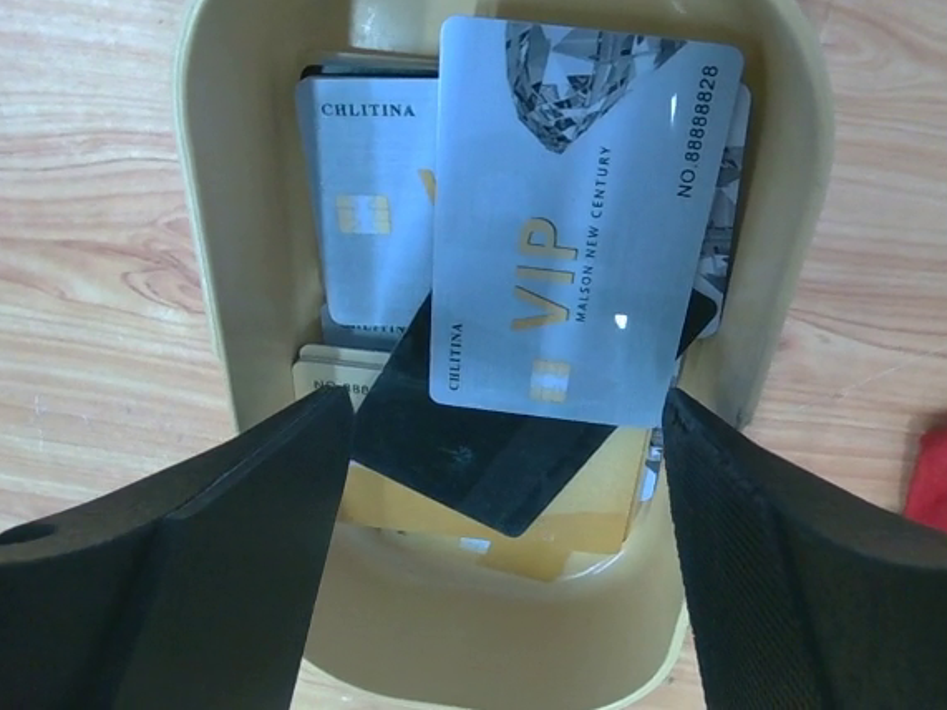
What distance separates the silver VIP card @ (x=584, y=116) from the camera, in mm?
132
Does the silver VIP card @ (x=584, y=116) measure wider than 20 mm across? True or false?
True
